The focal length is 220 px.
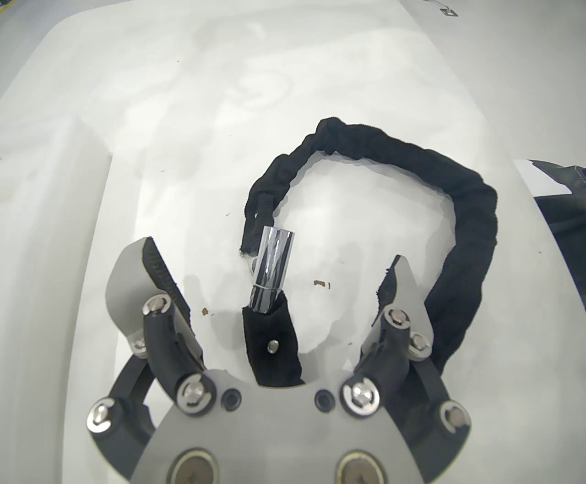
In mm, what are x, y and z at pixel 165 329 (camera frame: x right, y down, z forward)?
(-40, 29, 74)

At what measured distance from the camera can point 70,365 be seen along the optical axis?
0.457 feet

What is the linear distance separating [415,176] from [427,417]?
0.188 meters

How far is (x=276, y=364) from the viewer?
4.94 inches

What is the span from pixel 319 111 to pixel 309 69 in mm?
74

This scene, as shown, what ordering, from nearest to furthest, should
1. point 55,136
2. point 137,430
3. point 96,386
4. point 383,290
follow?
point 137,430 < point 383,290 < point 96,386 < point 55,136

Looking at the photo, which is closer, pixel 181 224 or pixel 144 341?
pixel 144 341

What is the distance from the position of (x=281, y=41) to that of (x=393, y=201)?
26.9cm

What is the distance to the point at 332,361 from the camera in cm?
13.9

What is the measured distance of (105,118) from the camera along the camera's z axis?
0.761ft

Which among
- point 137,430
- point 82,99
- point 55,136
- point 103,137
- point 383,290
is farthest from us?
point 82,99

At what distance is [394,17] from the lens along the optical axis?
0.998ft

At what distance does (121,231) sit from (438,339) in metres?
0.241

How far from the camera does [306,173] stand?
0.197m

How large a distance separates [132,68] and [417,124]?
0.351 m

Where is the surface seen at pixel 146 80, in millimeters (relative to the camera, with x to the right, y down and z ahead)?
(-164, -202, 254)

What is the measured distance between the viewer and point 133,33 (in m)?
0.298

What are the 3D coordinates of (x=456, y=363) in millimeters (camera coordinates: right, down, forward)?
(114, 76, 134)

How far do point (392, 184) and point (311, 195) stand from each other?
0.072m

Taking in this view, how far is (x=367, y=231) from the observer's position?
0.173 meters

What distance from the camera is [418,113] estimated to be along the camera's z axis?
0.730ft

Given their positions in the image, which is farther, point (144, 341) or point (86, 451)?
point (86, 451)

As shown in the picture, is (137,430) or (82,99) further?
(82,99)
